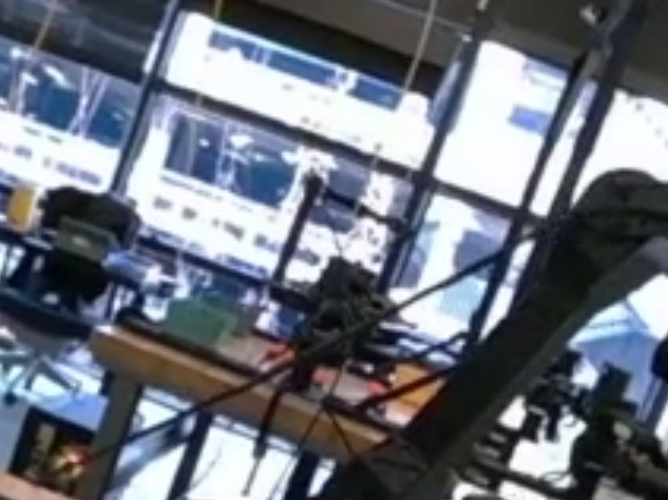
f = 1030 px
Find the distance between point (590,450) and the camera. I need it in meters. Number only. 2.044
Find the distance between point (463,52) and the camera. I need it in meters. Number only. 4.743
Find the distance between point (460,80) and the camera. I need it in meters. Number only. 4.728
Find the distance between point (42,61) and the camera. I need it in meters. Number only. 4.626
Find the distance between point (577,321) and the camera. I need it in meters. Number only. 0.682
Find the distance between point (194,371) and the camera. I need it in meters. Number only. 2.027
